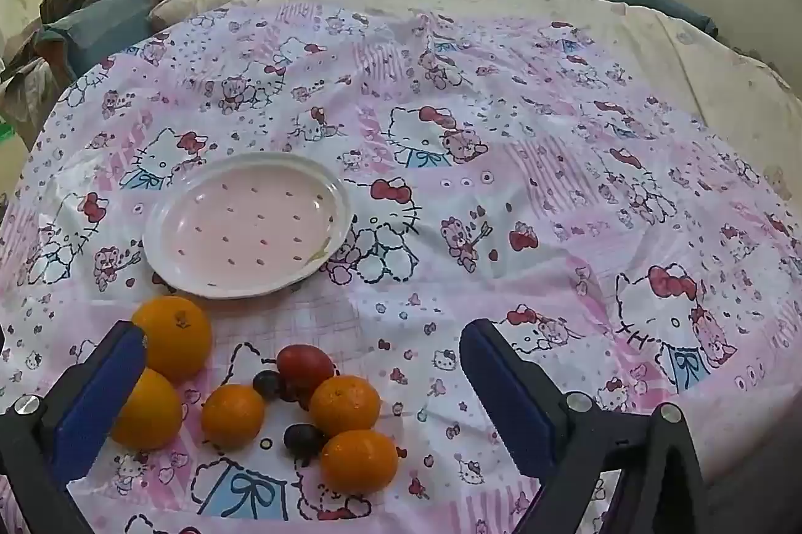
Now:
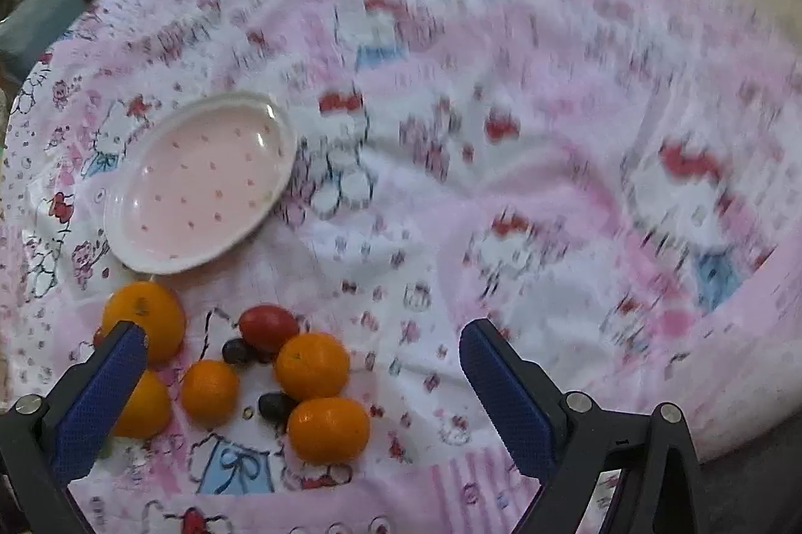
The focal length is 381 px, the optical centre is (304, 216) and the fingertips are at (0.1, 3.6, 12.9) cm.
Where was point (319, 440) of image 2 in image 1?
[353, 464]
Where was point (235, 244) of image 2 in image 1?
[280, 288]
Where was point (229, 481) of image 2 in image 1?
[238, 505]
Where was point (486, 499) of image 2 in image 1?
out of view
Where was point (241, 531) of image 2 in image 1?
out of view
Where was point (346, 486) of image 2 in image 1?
[364, 519]
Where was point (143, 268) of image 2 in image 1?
[181, 286]
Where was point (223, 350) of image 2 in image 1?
[254, 379]
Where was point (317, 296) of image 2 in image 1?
[354, 348]
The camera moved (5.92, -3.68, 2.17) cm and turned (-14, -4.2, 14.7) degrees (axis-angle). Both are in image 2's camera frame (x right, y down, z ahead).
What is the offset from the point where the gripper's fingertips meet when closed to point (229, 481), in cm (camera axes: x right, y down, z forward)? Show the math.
Same point in image 1: (238, 505)
Lens distortion: too large to triangulate
Estimated depth ≈ 18.7 cm
Right of the camera ≈ -4.5 cm
Down from the camera ≈ 16.1 cm
Offset = (right, down, depth) - fingertips = (-4.5, 16.1, 18.7) - (0.1, 3.6, 12.9) = (-4.6, 12.5, 5.8) cm
Between the fingers? no
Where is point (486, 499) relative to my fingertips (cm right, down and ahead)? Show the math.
Same point in image 1: out of view, so can't triangulate
Estimated depth ≈ 13.5 cm
Right of the camera ≈ 9.1 cm
Down from the camera ≈ 14.3 cm
Offset = (right, down, depth) - fingertips = (9.1, 14.3, 13.5) - (0.1, 3.6, 12.9) = (9.0, 10.7, 0.6) cm
Between the fingers? no
